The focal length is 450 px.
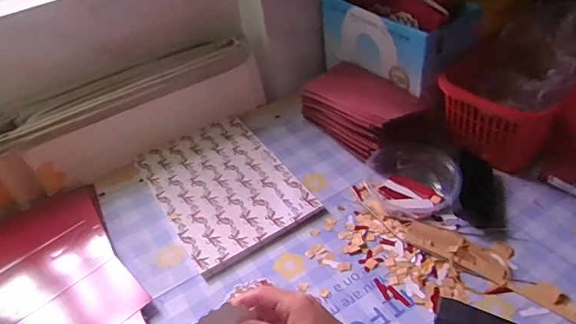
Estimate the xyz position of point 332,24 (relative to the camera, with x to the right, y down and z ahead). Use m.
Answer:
(0.072, -0.223, 0.732)

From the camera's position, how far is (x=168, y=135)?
2.636ft

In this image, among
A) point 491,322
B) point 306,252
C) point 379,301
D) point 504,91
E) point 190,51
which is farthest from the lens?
point 190,51

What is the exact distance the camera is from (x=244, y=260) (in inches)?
21.02

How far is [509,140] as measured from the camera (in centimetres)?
55.8

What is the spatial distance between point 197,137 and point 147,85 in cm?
11.0

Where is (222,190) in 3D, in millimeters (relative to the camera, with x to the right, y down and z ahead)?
(-89, 39, 619)

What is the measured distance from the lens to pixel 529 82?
55.4 cm

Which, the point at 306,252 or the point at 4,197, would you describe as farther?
the point at 4,197

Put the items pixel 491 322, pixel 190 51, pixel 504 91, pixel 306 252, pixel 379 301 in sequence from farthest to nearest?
pixel 190 51, pixel 504 91, pixel 306 252, pixel 379 301, pixel 491 322

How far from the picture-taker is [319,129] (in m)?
0.706

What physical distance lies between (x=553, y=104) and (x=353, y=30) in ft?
0.987

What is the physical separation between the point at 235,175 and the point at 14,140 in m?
0.291

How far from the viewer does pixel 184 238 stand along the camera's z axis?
1.841 ft

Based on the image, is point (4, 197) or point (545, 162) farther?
point (4, 197)

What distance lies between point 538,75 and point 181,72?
1.605 feet

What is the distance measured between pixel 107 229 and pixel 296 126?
0.321 metres

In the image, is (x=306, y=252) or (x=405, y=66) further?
(x=405, y=66)

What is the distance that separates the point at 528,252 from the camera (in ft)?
1.620

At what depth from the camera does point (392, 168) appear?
587 mm

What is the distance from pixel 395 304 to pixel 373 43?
377 mm

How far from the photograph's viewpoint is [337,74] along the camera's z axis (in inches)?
28.67

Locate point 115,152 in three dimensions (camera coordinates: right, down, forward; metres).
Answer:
(-0.299, -0.017, 0.783)
